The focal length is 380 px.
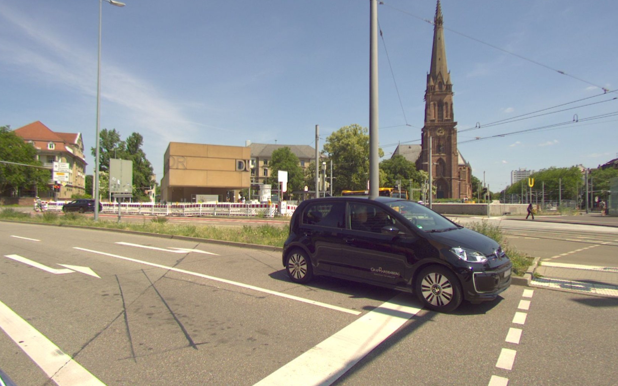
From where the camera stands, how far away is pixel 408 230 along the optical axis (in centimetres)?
518

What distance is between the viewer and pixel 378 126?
10627 millimetres

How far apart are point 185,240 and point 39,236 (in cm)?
753

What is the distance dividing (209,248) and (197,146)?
3350 cm

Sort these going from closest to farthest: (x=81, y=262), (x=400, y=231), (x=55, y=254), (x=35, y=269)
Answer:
(x=400, y=231)
(x=35, y=269)
(x=81, y=262)
(x=55, y=254)

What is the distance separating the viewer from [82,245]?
38.8ft

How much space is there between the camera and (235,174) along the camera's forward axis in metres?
44.1

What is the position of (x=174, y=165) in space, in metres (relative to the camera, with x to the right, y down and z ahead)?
(-14.76, -2.99, 41.29)

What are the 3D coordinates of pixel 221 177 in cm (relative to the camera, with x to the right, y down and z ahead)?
(-1011, -172, 4332)

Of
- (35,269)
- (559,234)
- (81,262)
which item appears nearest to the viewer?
(35,269)

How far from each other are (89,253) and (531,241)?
15.1 metres

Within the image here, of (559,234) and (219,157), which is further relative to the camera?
(219,157)

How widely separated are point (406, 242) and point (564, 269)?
5073 mm

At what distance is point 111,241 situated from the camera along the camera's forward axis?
1320 cm

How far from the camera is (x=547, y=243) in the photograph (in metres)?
13.9

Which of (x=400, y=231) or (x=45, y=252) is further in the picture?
(x=45, y=252)

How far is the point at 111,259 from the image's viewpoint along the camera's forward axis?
9.27 meters

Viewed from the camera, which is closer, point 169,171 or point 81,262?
point 81,262

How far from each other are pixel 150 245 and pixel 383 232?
26.6ft

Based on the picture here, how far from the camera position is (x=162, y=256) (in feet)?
32.1

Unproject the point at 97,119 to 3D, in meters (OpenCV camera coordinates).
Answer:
(-11.36, -3.85, 20.04)

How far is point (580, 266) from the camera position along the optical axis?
342 inches

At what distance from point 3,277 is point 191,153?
3624 cm
